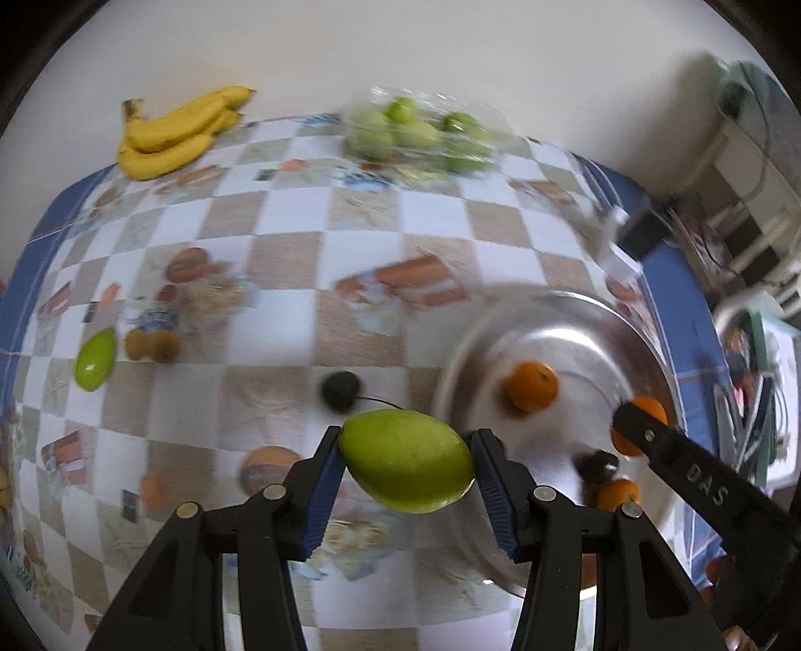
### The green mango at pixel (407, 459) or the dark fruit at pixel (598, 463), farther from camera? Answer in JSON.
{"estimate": "dark fruit"}

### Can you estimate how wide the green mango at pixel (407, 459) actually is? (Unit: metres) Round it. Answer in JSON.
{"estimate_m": 0.04}

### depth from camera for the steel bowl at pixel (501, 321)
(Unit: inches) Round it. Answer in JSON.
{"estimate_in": 8}

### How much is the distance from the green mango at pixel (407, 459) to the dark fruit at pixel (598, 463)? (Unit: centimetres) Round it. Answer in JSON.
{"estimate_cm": 17}

